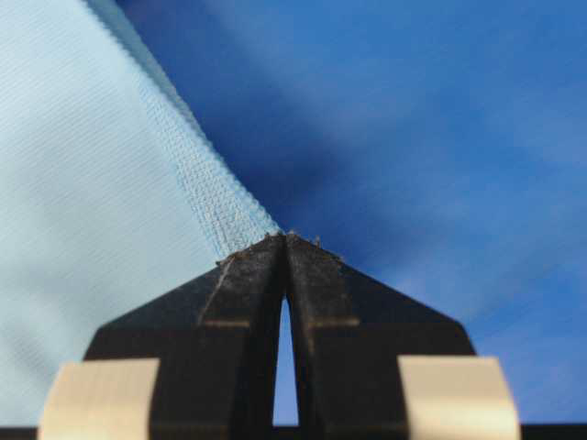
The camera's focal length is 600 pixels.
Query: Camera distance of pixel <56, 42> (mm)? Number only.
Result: 215
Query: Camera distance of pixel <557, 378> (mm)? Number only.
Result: 214
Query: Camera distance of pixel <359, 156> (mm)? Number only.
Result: 222
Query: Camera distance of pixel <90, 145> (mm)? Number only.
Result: 215
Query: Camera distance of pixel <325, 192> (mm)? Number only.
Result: 221
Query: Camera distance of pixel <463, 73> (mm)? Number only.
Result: 225
